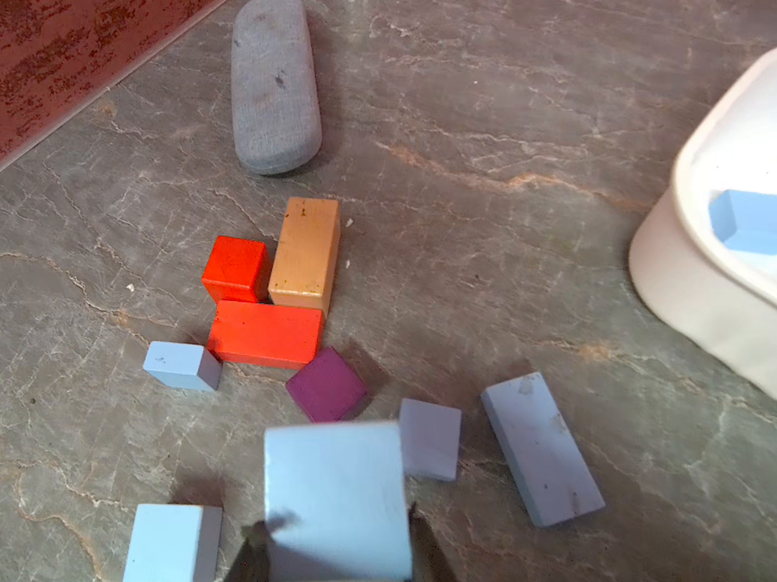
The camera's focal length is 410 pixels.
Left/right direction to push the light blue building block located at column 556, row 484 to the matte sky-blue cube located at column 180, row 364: left.
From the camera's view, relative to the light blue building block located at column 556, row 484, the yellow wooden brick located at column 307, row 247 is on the left.
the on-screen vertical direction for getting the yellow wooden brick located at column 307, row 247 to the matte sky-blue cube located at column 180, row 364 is down
